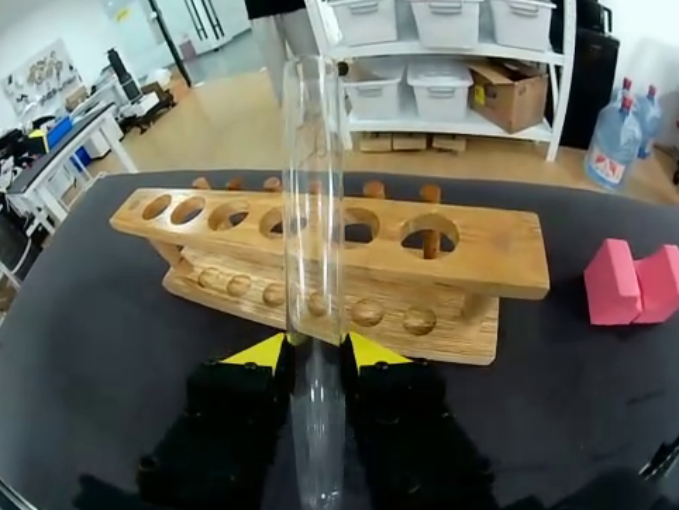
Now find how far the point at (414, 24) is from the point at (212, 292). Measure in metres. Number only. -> 1.443
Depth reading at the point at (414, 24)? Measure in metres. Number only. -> 1.040
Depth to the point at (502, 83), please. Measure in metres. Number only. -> 0.953
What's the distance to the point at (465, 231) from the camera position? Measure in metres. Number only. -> 0.100
